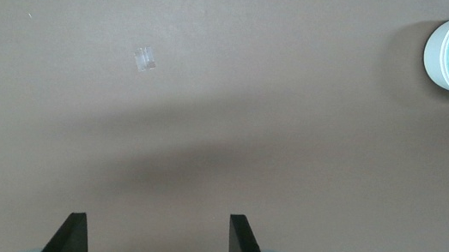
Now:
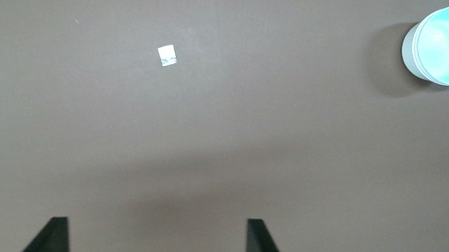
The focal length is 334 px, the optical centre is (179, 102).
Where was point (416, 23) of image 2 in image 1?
[445, 22]
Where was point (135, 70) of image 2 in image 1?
[104, 77]
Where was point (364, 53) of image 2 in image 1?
[380, 57]
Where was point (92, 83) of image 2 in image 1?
[52, 92]
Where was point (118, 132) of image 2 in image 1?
[85, 151]
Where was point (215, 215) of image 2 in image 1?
[200, 243]
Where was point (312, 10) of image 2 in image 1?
[322, 4]
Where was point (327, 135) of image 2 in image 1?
[332, 152]
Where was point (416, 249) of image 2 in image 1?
out of view
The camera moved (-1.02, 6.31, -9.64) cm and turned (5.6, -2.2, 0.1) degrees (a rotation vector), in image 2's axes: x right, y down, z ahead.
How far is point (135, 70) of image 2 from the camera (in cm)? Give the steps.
Same point in image 1: (104, 77)
Lens distortion: small
Without the rotation = (104, 77) rotated by (-5.6, 2.2, -0.1) degrees = (118, 110)
Parallax in y = 110 - 70 = 40 px
Pixels from centre = 110 - 102 = 8 px
Depth = (focal length * move down - pixels from centre * move ahead) / parallax = (334 * 6.31 - 8 * (-9.64)) / 40 = (2107.54 - (-77.12)) / 40 = 2184.66 / 40 = 54.6 cm
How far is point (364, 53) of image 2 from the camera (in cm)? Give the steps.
Same point in image 1: (380, 57)
Lens distortion: small
Without the rotation = (380, 57) rotated by (-5.6, 2.2, -0.1) degrees = (396, 89)
Parallax in y = 89 - 53 = 36 px
Pixels from centre = 89 - 102 = -13 px
Depth = (focal length * move down - pixels from centre * move ahead) / parallax = (334 * 6.31 - (-13) * (-9.64)) / 36 = (2107.54 - 125.32) / 36 = 1982.22 / 36 = 55.1 cm
